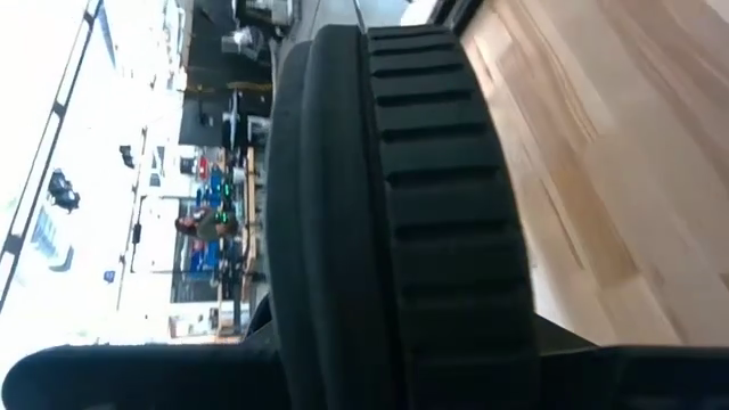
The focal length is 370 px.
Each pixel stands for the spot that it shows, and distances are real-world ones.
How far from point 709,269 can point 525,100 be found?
234 mm

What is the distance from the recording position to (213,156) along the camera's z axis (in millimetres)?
4030

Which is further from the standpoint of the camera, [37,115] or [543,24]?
[37,115]

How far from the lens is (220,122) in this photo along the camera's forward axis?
4.156 m

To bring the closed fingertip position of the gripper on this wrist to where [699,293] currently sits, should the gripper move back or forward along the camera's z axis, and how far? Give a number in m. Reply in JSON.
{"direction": "forward", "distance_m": 0.148}

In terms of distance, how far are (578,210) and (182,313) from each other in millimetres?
4256

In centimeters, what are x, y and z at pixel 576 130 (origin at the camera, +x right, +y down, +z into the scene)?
(20.1, -7.4, 35.0)

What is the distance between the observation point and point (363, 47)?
0.238 ft

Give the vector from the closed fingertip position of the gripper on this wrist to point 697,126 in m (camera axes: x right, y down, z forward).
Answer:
(0.227, -0.077, 0.152)

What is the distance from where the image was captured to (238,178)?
150.96 inches

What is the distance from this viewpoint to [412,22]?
2.088ft

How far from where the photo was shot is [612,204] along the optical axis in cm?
31.7

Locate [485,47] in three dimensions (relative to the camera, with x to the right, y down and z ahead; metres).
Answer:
(0.154, -0.208, 0.474)

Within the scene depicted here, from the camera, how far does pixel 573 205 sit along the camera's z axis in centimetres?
35.2

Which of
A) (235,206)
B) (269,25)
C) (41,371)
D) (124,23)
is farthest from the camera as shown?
(269,25)

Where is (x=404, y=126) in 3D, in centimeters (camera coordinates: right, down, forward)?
(0.6, -1.3, 5.8)

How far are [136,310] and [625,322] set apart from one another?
436.3 centimetres

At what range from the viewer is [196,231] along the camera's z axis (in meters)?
3.784

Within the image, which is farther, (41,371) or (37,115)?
(37,115)

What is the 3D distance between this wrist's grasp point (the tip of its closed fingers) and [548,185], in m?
0.326

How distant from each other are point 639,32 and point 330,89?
0.351 meters

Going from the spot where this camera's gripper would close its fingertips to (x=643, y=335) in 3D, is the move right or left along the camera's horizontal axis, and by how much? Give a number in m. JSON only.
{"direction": "right", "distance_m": 0.210}

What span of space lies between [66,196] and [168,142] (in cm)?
108.3

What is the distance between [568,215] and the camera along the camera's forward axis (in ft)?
1.167

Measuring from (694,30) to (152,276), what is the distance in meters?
4.415

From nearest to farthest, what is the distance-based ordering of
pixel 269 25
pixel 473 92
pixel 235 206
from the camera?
pixel 473 92
pixel 235 206
pixel 269 25

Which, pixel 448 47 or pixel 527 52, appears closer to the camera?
pixel 448 47
